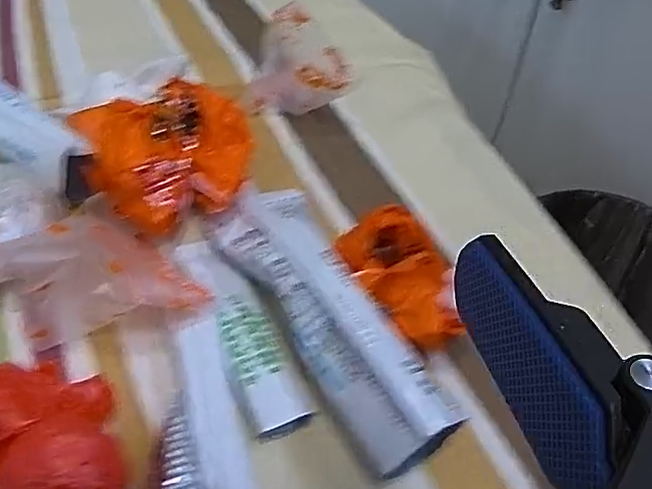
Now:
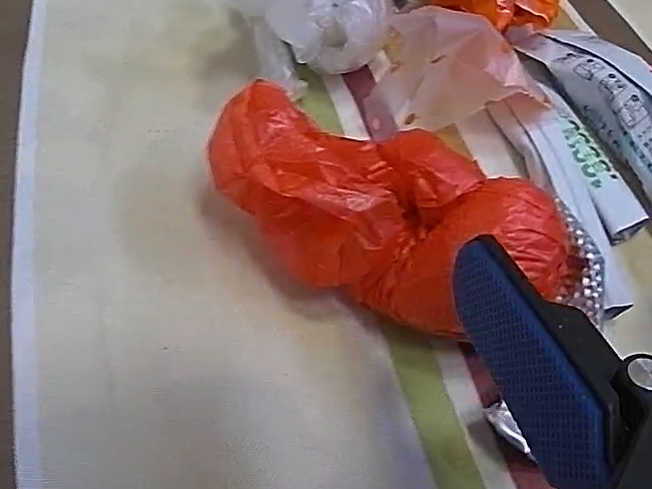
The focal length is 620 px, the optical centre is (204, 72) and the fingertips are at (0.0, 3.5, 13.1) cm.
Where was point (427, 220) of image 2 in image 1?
out of view
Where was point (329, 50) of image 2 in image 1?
out of view
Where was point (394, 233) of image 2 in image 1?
out of view
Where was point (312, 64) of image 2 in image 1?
out of view
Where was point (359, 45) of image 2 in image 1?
[0, 265]
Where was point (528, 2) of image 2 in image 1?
[205, 183]
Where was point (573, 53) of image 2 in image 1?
[251, 232]
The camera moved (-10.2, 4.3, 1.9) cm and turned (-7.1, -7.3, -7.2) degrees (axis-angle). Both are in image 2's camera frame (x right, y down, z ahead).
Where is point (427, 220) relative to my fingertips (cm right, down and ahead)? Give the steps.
Match in image 1: out of view, so can't triangulate
Estimated depth ≈ 13.9 cm
Right of the camera ≈ 5.4 cm
Down from the camera ≈ 3.5 cm
Offset = (right, down, depth) − fingertips = (5.4, 3.5, 13.9) − (0.0, 3.5, 13.1) = (5.4, 0.0, 0.8) cm
Between the fingers? no
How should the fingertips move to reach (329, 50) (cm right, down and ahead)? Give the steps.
Match in image 1: out of view, so can't triangulate
Estimated depth ≈ 20.0 cm
Right of the camera = (x − centre x) × depth ÷ focal length = (329 − 204) × 20.0 ÷ 620 = 4.0 cm
Down from the camera = (y − centre y) × depth ÷ focal length = (50 − 72) × 20.0 ÷ 620 = -0.7 cm
Offset = (right, down, depth) − fingertips = (4.0, -0.7, 20.0) − (0.0, 3.5, 13.1) = (4.0, -4.2, 6.9) cm
Between the fingers? no
